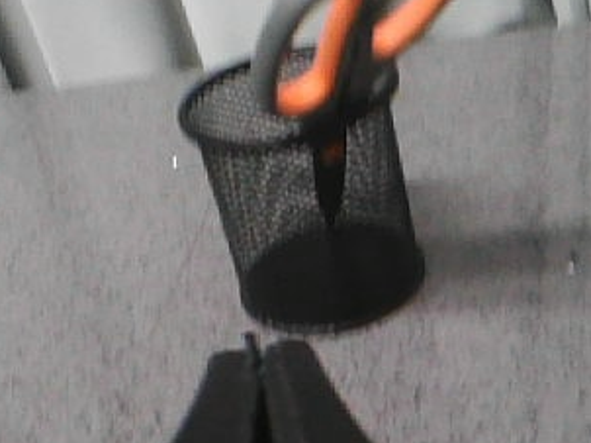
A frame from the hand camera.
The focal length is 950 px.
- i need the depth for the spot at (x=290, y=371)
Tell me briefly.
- 104 millimetres from the camera.
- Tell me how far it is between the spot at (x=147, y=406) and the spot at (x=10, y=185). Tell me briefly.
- 247 millimetres or so.
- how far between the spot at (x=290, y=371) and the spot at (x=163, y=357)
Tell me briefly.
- Close to 307 millimetres.
